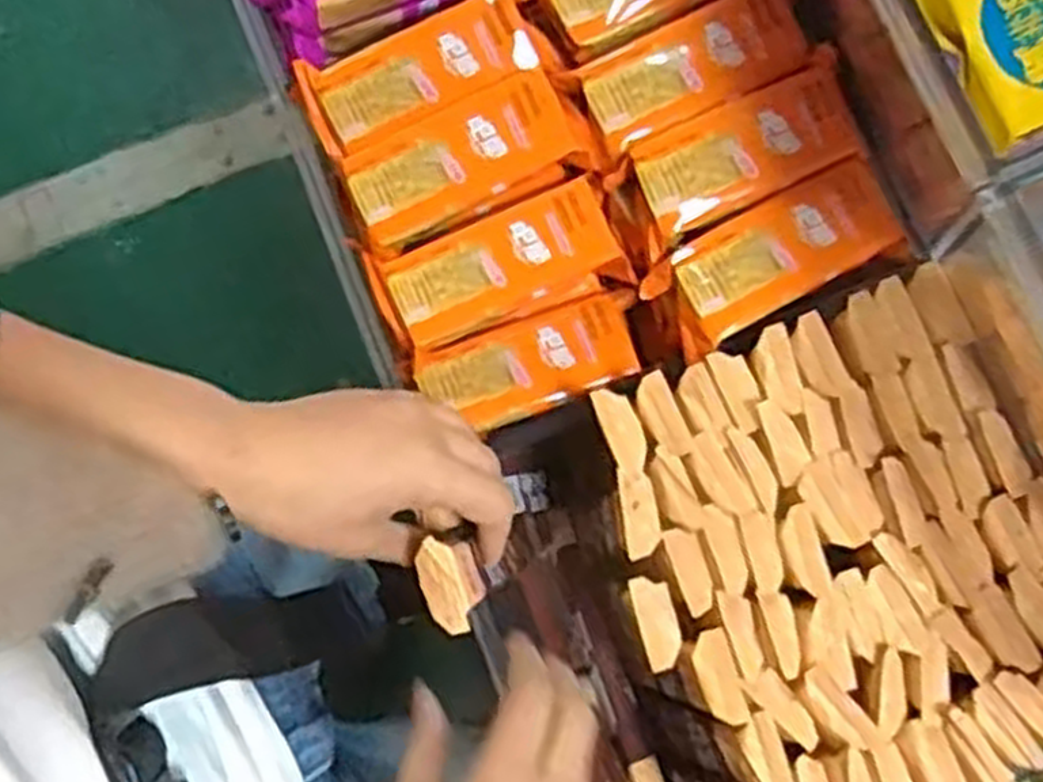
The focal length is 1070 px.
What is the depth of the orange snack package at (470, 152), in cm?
56.0
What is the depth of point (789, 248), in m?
0.53
